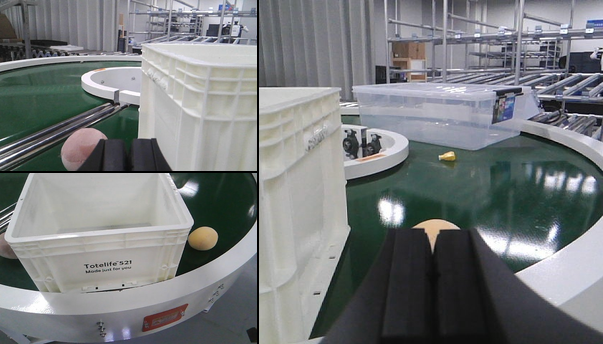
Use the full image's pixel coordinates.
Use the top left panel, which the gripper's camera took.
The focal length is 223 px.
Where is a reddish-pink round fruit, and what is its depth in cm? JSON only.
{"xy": [81, 149], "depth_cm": 36.0}
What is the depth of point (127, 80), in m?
1.184
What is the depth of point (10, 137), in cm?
52.4
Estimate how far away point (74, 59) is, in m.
1.552
